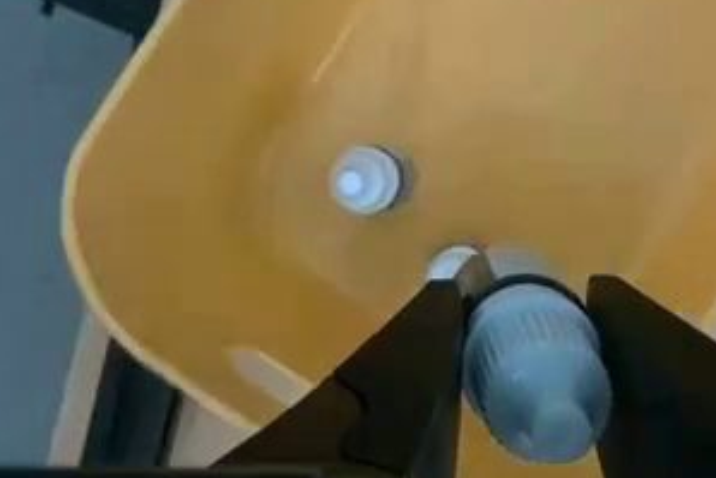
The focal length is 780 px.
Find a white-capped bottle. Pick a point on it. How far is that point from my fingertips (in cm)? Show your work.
Where the fingertips would meet: pixel (530, 313), depth: about 11.0 cm
White-capped bottle: pixel (368, 181), depth: about 20.0 cm
Forward = object depth - fingertip depth = 20.0 - 11.0 = 9.0 cm
Right of the fingertips: about -3.3 cm
Down from the fingertips: about -1.8 cm
Total distance = sqrt(forward^2 + right^2 + down^2) = sqrt(9.0^2 + (-3.3)^2 + (-1.8)^2) = 9.8 cm
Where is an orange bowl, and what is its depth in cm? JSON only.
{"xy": [693, 22], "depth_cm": 23.4}
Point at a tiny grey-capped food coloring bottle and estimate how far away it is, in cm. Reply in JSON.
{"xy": [529, 373], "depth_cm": 8.3}
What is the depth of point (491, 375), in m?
0.086
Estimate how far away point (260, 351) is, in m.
0.188
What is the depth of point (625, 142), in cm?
23.5
